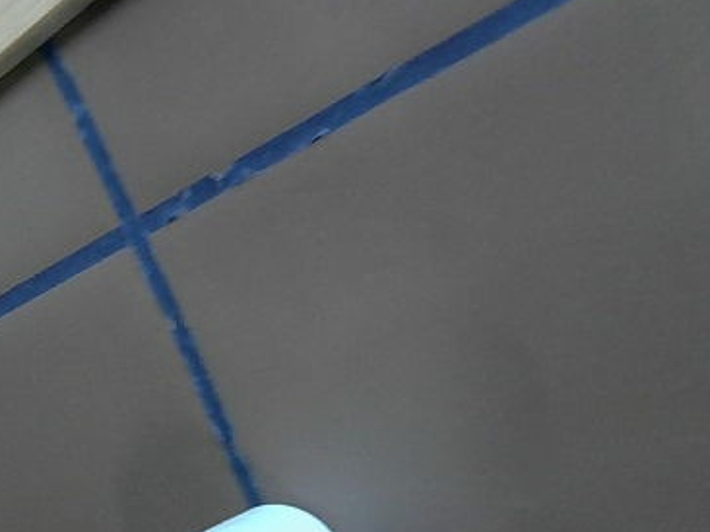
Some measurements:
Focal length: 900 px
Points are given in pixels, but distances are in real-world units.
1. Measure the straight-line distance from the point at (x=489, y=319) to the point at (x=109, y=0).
8.4 inches
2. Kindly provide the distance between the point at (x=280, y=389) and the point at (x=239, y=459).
1.5 inches
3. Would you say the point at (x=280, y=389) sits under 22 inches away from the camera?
Yes
